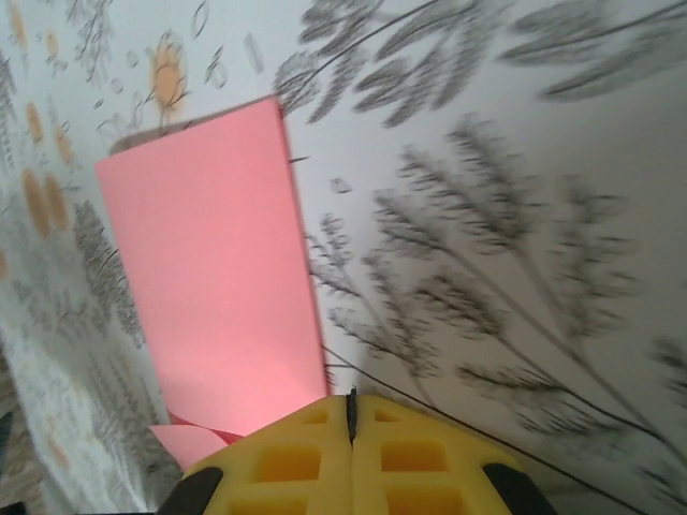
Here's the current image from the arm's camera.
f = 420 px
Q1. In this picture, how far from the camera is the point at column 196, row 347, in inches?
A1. 5.6 in

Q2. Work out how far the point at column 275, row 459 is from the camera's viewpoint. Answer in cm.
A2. 7.0 cm

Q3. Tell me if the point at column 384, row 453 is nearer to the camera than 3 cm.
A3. nope

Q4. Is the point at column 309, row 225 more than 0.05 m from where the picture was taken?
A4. yep

